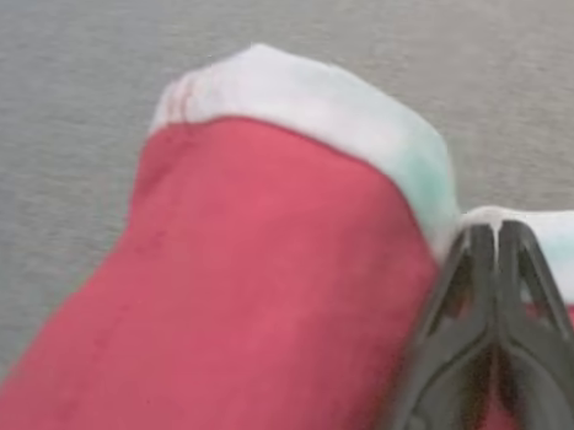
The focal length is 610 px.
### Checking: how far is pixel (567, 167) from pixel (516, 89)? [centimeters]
About 3.8 cm.

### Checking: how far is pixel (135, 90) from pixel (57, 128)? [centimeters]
About 2.5 cm.

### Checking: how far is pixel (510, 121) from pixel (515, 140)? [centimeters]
About 0.9 cm.

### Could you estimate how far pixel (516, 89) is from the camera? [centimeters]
About 17.0 cm.

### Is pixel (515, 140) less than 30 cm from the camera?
Yes.

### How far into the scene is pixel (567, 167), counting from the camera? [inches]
About 5.6 in.

